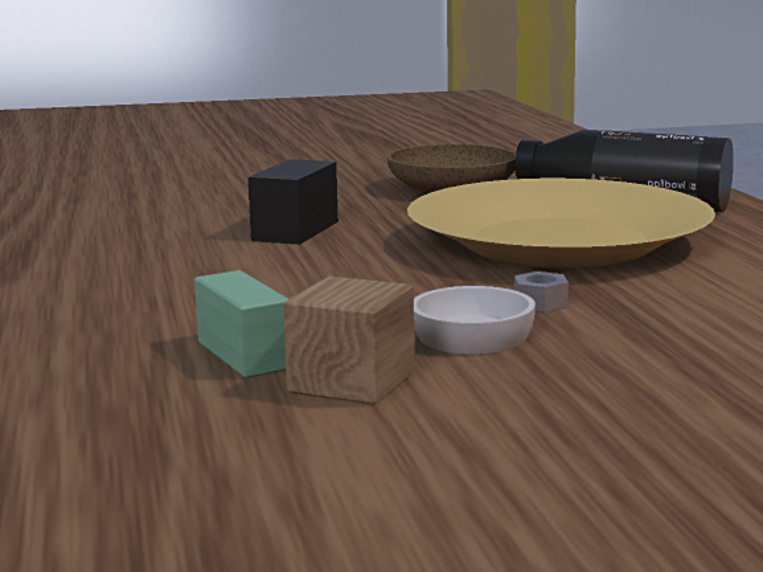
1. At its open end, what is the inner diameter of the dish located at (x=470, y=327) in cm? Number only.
5.3
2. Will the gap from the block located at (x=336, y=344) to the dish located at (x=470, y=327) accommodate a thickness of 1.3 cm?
Yes.
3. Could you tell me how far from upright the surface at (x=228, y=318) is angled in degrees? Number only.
0
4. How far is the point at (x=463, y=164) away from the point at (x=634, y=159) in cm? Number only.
16.4
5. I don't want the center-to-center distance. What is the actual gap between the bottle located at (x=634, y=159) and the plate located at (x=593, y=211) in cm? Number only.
0.7
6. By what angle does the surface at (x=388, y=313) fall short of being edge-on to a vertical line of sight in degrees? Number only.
1
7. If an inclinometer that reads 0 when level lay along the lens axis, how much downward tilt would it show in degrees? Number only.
16
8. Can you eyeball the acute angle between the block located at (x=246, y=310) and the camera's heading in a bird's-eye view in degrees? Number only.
28
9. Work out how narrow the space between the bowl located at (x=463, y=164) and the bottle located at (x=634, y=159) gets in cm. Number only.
0.5
